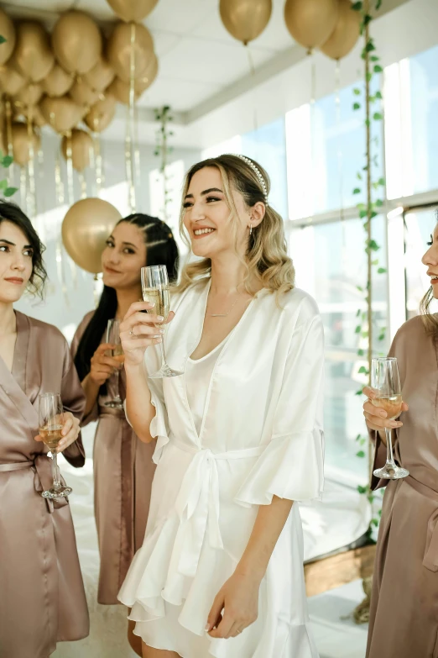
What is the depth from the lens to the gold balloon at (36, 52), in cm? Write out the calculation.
Edge pixels: (23, 21), (39, 82)
Physical span parallel to the image plane ≈ 34.1 cm
Apparent span = √((39 − 23)² + (82 − 21)²) = 63 px
Focal length ≈ 630 px
Distance from the camera = focal length × physical span / apparent span = 630 × 34.1 / 63 = 341.0 cm
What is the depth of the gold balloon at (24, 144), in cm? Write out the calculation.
Edge pixels: (22, 122), (22, 166)
Physical span parallel to the image plane ≈ 30.5 cm
Apparent span = 166 − 122 = 44 px
Distance from the camera = focal length × physical span / apparent span = 630 × 30.5 / 44 = 436.7 cm
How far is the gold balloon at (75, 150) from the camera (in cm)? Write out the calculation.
Edge pixels: (77, 128), (77, 172)
Physical span parallel to the image plane ≈ 30.1 cm
Apparent span = 172 − 128 = 44 px
Distance from the camera = focal length × physical span / apparent span = 630 × 30.1 / 44 = 431.0 cm
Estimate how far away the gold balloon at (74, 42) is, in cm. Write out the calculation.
Edge pixels: (76, 10), (76, 73)
Physical span parallel to the image plane ≈ 33.5 cm
Apparent span = 73 − 10 = 63 px
Distance from the camera = focal length × physical span / apparent span = 630 × 33.5 / 63 = 335.0 cm
